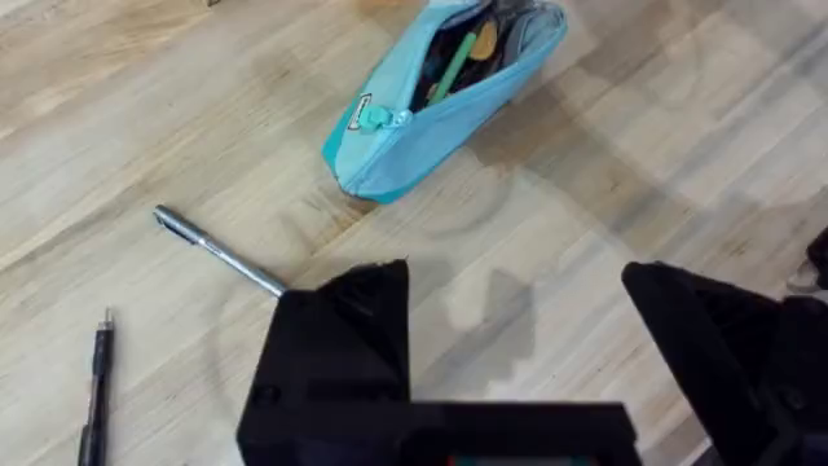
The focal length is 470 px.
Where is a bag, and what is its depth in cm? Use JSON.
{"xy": [404, 127], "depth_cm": 33.3}
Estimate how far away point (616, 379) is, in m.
0.428
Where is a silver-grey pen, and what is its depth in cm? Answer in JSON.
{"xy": [176, 224], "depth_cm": 38.6}
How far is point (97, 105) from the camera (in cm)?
39.9
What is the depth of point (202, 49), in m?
0.417
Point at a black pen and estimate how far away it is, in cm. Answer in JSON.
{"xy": [93, 435], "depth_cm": 35.8}
